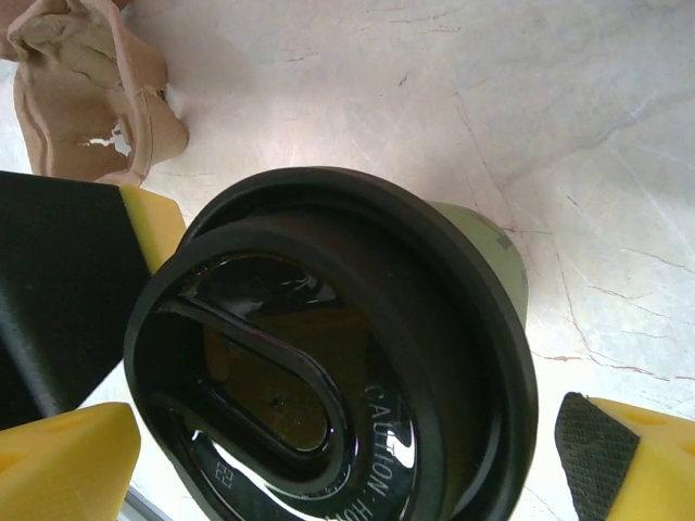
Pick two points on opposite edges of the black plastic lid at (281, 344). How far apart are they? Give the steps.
Real size ~ 9.0 cm
Edge pixels: (125, 344), (527, 344)
Apparent size = 527 - 125 = 402 px
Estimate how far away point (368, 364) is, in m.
0.08
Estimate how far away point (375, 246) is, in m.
0.08
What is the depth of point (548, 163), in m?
0.16
